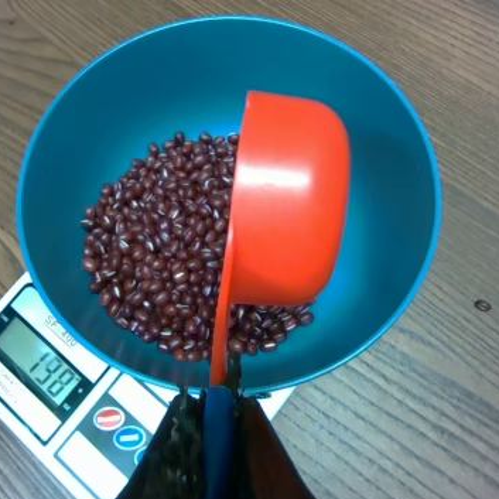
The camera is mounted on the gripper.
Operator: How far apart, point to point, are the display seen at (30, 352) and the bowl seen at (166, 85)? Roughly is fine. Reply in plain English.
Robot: ~159 mm
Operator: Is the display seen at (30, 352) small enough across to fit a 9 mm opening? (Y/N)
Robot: N.
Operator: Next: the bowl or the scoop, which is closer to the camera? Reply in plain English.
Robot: The closer one is the scoop.
